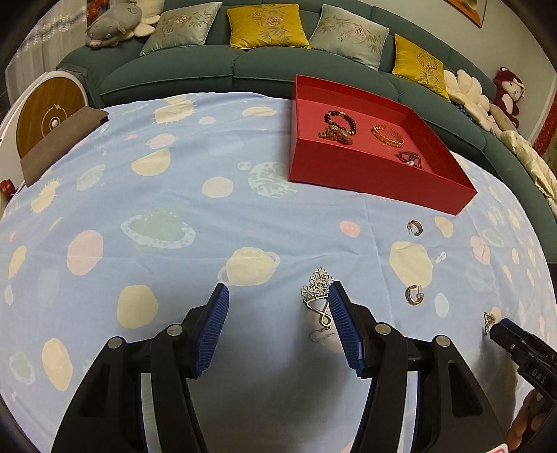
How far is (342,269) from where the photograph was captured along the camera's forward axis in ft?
0.527

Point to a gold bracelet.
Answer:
(388,134)

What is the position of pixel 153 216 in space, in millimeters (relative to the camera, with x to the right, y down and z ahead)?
(-109, -15, 164)

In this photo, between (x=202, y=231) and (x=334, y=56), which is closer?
(x=202, y=231)

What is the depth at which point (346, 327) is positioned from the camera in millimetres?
88

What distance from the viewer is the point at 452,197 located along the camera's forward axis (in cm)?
19.7

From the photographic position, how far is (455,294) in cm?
15.6

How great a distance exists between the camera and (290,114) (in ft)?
0.968

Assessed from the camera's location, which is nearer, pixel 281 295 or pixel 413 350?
pixel 413 350

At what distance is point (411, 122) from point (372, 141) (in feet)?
0.459

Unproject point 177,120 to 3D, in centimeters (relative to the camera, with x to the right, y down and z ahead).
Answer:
(-14.9, -16.7, 25.8)

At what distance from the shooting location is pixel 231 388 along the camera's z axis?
104 mm

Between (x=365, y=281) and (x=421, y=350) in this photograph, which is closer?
(x=421, y=350)

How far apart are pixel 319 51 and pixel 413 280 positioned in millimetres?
1177

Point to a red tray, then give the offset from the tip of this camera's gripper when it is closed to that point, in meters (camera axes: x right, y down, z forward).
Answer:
[366,174], offset (0.083, -0.092, 0.060)

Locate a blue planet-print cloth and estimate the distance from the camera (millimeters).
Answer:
[209, 139], 233 millimeters

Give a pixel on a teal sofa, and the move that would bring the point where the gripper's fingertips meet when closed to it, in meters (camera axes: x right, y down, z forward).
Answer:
(244, 66), offset (-0.139, -0.688, 0.517)

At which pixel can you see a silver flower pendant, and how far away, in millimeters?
(319,289), 149 millimeters

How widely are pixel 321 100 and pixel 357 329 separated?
0.384 meters

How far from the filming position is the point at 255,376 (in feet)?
0.362

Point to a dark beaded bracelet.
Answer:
[343, 120]

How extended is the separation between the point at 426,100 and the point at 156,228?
3.811ft

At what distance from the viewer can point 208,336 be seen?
80 mm
